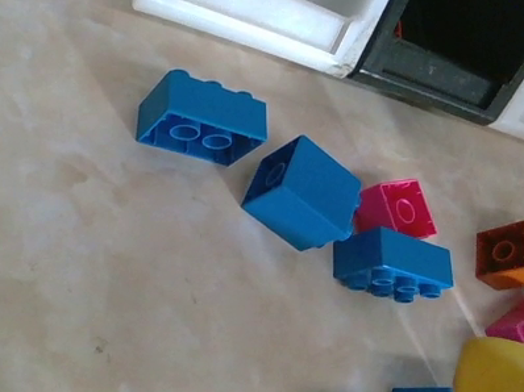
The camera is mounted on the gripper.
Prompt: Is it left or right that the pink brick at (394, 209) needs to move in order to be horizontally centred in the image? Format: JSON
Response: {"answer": "left"}

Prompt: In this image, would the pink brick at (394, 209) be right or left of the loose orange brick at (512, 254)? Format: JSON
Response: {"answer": "left"}

